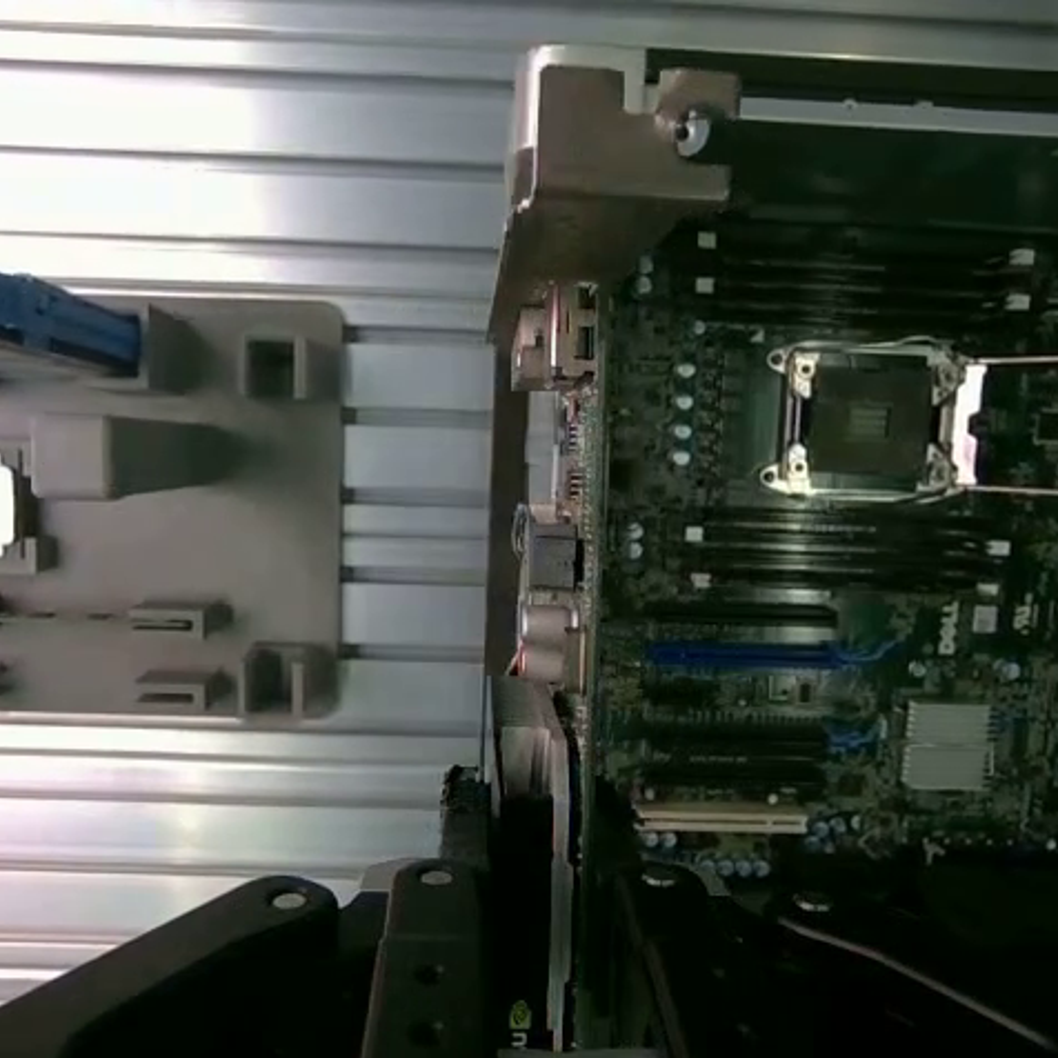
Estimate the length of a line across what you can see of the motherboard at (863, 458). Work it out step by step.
True span ≈ 30.5 cm
Opposite edges: (834, 851), (881, 233)
Span in the image = √((881 − 834)² + (851 − 233)²) = 620 px
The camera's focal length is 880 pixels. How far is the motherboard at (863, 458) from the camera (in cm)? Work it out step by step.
Depth = focal length × true span / span in the image = 880 × 30.5 / 620 = 43.3 cm
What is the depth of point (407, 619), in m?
0.449
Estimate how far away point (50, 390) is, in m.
0.423
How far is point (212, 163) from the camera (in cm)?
42.3
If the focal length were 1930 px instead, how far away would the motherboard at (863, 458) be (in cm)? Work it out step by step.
Depth = focal length × true span / span in the image = 1930 × 30.5 / 620 = 94.9 cm
